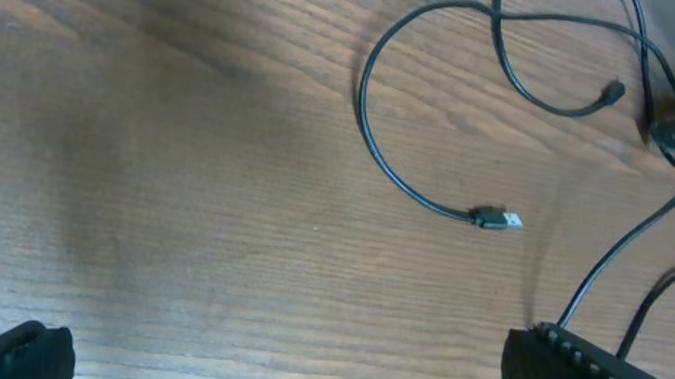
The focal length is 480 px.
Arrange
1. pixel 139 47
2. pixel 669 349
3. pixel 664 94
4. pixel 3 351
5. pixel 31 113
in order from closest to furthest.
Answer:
pixel 3 351, pixel 31 113, pixel 139 47, pixel 669 349, pixel 664 94

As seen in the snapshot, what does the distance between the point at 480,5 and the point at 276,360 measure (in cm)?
29.8

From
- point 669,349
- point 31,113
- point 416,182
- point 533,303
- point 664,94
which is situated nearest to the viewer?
point 31,113

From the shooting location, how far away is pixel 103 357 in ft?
0.75

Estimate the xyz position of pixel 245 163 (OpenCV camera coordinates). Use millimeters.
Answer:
(-54, -15, 273)

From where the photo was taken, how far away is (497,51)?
0.38 metres

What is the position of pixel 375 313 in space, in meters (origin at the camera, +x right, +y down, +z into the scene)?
(0.023, 0.077, 0.300)

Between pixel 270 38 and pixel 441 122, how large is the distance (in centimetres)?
13.4

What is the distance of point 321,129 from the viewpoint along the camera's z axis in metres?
0.30

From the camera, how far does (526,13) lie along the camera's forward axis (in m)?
0.40

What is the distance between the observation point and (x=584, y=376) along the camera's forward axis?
8.1 centimetres

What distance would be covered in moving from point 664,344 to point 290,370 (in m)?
0.33

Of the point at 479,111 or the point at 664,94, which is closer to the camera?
the point at 479,111

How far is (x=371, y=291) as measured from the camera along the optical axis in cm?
30.0

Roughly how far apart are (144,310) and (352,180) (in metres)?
0.14

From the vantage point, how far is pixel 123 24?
251mm

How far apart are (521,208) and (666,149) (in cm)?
19.0

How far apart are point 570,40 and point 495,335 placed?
10.06 inches

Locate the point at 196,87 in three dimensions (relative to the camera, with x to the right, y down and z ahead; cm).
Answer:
(-8.1, -5.9, 26.6)

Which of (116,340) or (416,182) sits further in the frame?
(416,182)

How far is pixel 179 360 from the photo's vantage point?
0.24 meters

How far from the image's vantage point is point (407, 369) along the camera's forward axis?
0.30 metres

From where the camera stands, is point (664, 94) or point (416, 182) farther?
point (664, 94)
